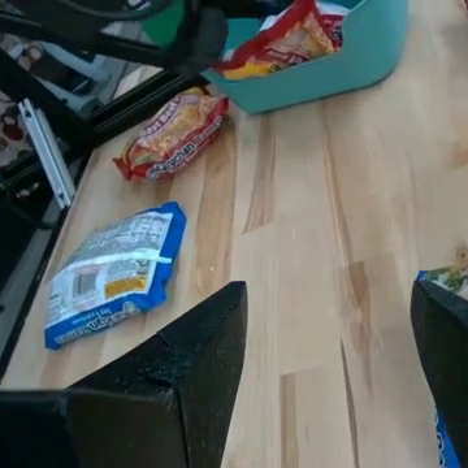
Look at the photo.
What's the hand-relative offset to the packet @ [281, 38], in inches? Roughly is fine. Spell it out.
Answer: left: one inch, then up: three inches, then forward: eleven inches
